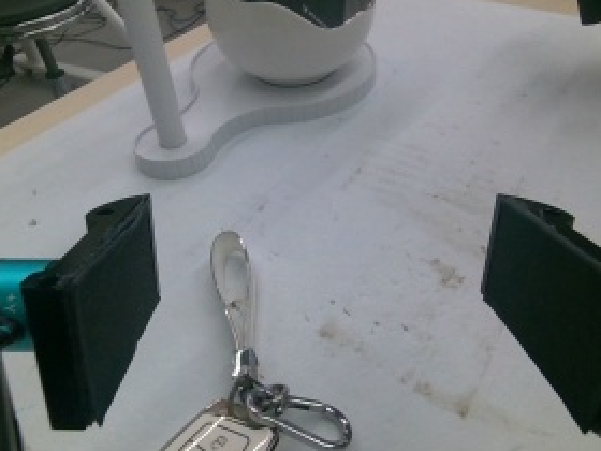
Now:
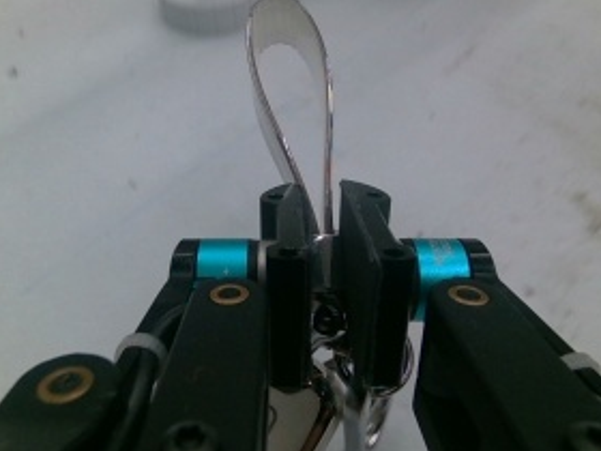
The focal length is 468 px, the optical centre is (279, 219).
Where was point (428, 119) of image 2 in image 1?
[333, 221]
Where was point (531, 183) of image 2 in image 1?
[403, 256]
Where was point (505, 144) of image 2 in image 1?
[385, 232]
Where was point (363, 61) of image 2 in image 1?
[286, 185]
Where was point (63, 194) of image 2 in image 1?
hidden
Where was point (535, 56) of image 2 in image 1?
[403, 168]
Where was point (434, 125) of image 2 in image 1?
[337, 225]
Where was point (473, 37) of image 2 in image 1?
[360, 159]
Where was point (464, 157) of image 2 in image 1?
[359, 245]
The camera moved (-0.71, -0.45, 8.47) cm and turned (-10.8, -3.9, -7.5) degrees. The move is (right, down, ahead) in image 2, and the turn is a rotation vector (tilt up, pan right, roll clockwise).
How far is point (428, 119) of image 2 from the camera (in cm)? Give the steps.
Same point in image 1: (333, 221)
Lens distortion: small
Corrected for the turn = (333, 221) rotated by (10.8, 3.9, 7.5) degrees = (372, 141)
Shift in x = 372 - 428 = -56 px
Pixels from centre = 372 - 279 = 93 px
Depth = (focal length × move right - pixels from centre × move ahead) / shift = (468 × (-0.71) - 93 × 8.47) / (-56) = (-332.28 - 787.71) / (-56) = -1119.99 / (-56) = 20.0 cm
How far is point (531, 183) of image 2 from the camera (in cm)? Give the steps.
Same point in image 1: (403, 256)
Lens distortion: small
Corrected for the turn = (403, 256) rotated by (10.8, 3.9, 7.5) degrees = (437, 186)
Shift in x = 437 - 531 = -94 px
Pixels from centre = 437 - 279 = 158 px
Depth = (focal length × move right - pixels from centre × move ahead) / shift = (468 × (-0.71) - 158 × 8.47) / (-94) = (-332.28 - 1338.26) / (-94) = -1670.54 / (-94) = 17.8 cm
